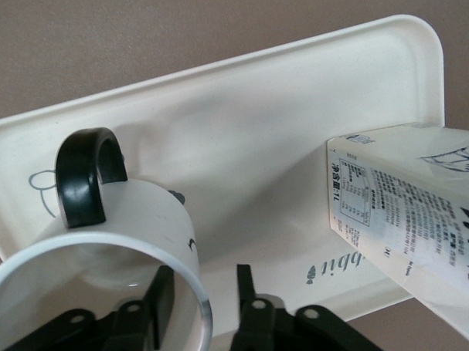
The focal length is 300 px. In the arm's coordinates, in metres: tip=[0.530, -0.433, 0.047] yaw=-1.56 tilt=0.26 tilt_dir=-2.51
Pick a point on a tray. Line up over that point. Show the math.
Tray: pixel (231, 133)
Going straight down, the gripper lands at: (205, 282)
Gap right in the image ~ 0.026 m
Gap up in the image ~ 0.073 m
Image right, in the arm's axes = (cos(yaw), sin(yaw)) = (cos(-1.56), sin(-1.56)) = (0.011, -1.000)
Image up, in the arm's axes = (-sin(yaw), cos(yaw)) = (1.000, 0.011)
Move = gap right * image right + gap up * image up = 0.026 * (0.011, -1.000) + 0.073 * (1.000, 0.011) = (0.073, -0.025) m
New position = tip + move = (0.530, -0.433) + (0.073, -0.025) = (0.603, -0.458) m
Distance to move = sqrt(0.073**2 + (-0.025)**2) = 0.077 m
Lined up before moving (within 0.02 m)? 0.077 >= 0.02, so no
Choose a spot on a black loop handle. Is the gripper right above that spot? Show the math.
Black loop handle: pixel (90, 156)
Going straight down, the gripper lands at: (205, 282)
Gap right in the image ~ -0.044 m
Gap up in the image ~ 0.078 m
Image right, in the arm's axes = (cos(yaw), sin(yaw)) = (cos(-1.56), sin(-1.56)) = (0.011, -1.000)
Image up, in the arm's axes = (-sin(yaw), cos(yaw)) = (1.000, 0.011)
Move = gap right * image right + gap up * image up = -0.044 * (0.011, -1.000) + 0.078 * (1.000, 0.011) = (0.078, 0.045) m
New position = tip + move = (0.530, -0.433) + (0.078, 0.045) = (0.608, -0.388) m
Distance to move = sqrt(0.078**2 + 0.045**2) = 0.090 m
Lined up (within 0.02 m)? 0.090 >= 0.02, so no
